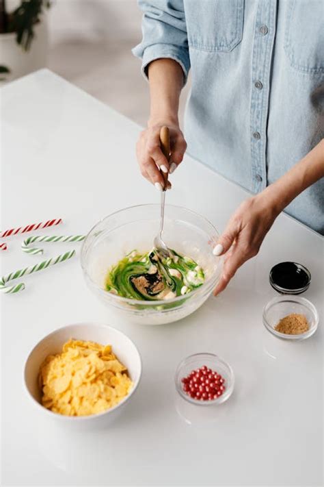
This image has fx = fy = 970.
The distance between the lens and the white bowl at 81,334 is 1.34 m.
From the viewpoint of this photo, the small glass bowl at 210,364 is 1.35 m away.
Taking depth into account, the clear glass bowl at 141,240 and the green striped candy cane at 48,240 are 0.15 m apart.
